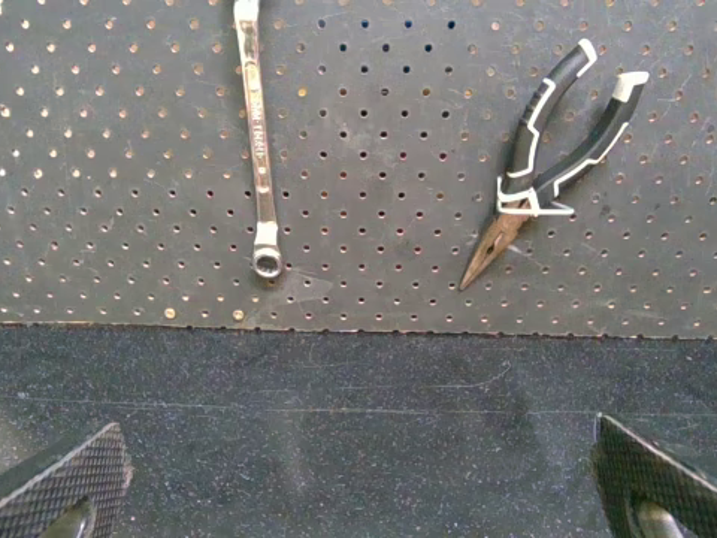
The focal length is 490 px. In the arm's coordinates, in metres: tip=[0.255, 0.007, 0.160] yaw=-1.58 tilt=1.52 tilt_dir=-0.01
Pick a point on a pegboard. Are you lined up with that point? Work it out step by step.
Pegboard: at (32, 150)
Spot straight below the gripper: below the image
Error right in the image ≈ -0.230 m
Error up in the image ≈ 0.241 m
Image right, in the arm's axes = (cos(yaw), sin(yaw)) = (cos(-1.58), sin(-1.58)) = (-0.009, -1.000)
Image up, in the arm's axes = (-sin(yaw), cos(yaw)) = (1.000, -0.009)
Move = error right · image right + error up · image up = -0.230 · (-0.009, -1.000) + 0.241 · (1.000, -0.009) = (0.243, 0.228) m
New position = tip + move = (0.255, 0.007) + (0.243, 0.228) = (0.498, 0.235) m
Distance to move = √(0.243² + 0.228²) = 0.333 m
Lined up (within 0.02 m)? 0.333 ≥ 0.02, so no
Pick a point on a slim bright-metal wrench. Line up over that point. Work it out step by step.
Slim bright-metal wrench: at (257, 136)
Spot straight below the gripper: below the image
Error right in the image ≈ -0.072 m
Error up in the image ≈ 0.233 m
Image right, in the arm's axes = (cos(yaw), sin(yaw)) = (cos(-1.58), sin(-1.58)) = (-0.009, -1.000)
Image up, in the arm's axes = (-sin(yaw), cos(yaw)) = (1.000, -0.009)
Move = error right · image right + error up · image up = -0.072 · (-0.009, -1.000) + 0.233 · (1.000, -0.009) = (0.234, 0.070) m
New position = tip + move = (0.255, 0.007) + (0.234, 0.070) = (0.489, 0.077) m
Distance to move = √(0.234² + 0.070²) = 0.244 m
Lined up to begin with (within 0.02 m)? 0.244 ≥ 0.02, so no
